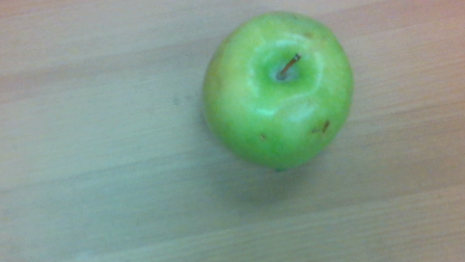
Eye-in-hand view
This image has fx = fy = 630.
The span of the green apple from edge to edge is seven centimetres.
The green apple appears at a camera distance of twenty-six centimetres.
